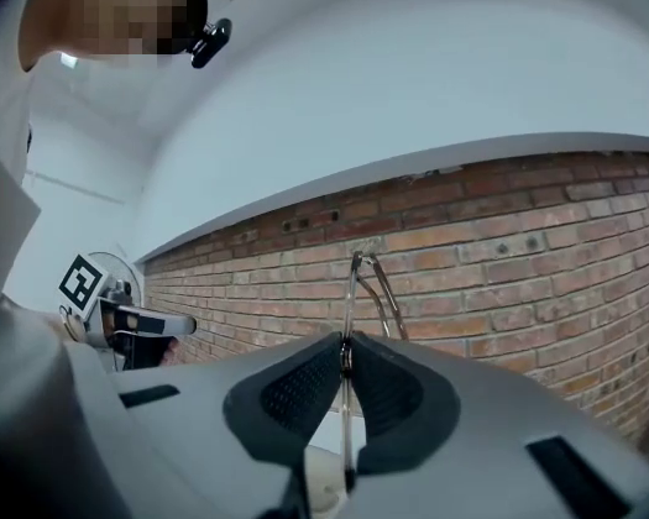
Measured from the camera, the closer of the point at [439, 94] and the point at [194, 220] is the point at [439, 94].
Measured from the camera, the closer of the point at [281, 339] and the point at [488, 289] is the point at [488, 289].
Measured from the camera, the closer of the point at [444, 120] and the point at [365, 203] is the point at [444, 120].
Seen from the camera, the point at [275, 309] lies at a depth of 66.4 cm.
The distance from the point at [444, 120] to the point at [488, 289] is 41.9 cm.
